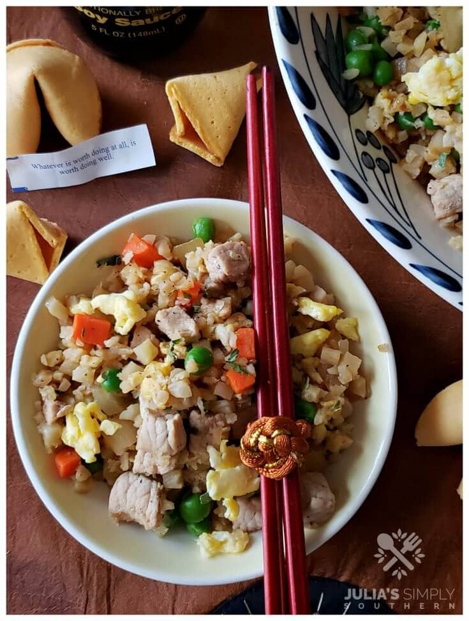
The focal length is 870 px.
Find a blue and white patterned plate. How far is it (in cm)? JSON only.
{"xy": [360, 149], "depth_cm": 31.6}
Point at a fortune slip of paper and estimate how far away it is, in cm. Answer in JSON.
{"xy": [83, 160], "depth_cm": 38.4}
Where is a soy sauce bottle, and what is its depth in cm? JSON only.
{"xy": [136, 28], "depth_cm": 35.7}
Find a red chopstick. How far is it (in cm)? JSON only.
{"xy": [281, 354], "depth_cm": 32.5}
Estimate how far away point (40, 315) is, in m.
0.340
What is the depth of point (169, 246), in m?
0.352
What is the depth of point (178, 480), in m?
0.331
